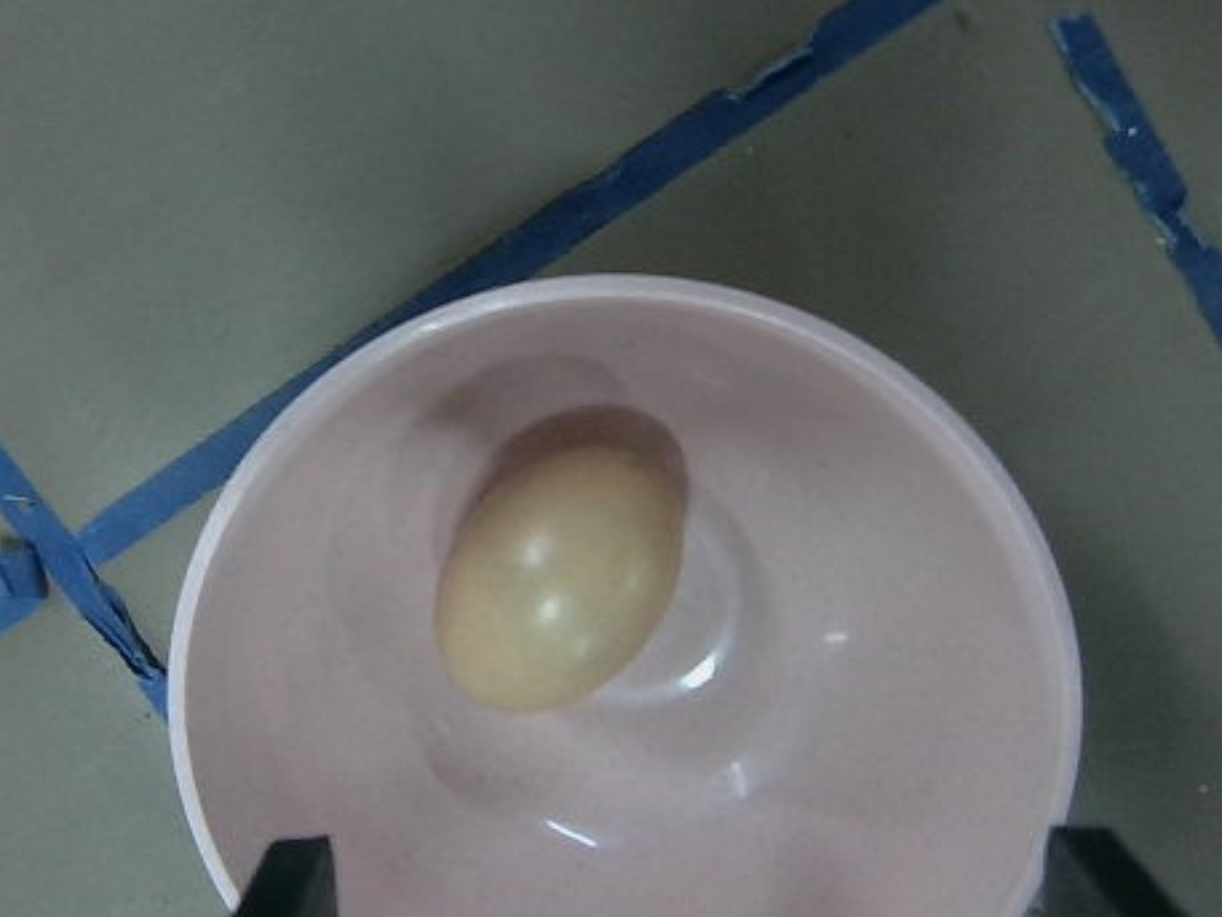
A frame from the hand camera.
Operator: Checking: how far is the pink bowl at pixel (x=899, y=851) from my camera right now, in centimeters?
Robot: About 23.2 cm.
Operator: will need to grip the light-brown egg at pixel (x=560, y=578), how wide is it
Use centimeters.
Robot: 4.5 cm
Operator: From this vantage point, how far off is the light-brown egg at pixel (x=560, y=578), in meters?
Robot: 0.232 m, roughly.
